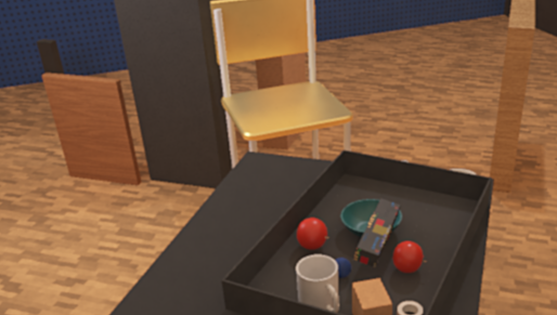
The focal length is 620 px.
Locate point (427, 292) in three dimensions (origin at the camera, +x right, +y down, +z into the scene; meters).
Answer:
(0.307, 0.279, 1.248)

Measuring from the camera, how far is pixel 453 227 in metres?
1.44

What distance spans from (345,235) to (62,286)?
1.32 m

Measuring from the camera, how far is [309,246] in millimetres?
1378

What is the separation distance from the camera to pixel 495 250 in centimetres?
232.0

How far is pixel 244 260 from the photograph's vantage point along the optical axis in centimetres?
128.2

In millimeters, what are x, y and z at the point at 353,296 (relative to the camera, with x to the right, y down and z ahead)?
(145, 267, 1176)

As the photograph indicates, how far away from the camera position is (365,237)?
129.9 cm

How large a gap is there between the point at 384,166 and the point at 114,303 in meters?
1.15

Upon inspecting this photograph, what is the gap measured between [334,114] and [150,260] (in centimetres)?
90.8

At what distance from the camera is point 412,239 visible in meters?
1.41

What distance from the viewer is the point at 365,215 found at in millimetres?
1494

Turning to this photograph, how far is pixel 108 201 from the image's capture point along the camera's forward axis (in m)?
2.84

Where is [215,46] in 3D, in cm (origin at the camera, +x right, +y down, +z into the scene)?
(-25.9, -46.0, 264.1)

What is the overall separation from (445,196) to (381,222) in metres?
0.31

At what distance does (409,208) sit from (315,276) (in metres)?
0.39

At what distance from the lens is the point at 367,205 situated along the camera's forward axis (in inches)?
59.03

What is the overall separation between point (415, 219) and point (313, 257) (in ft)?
1.21
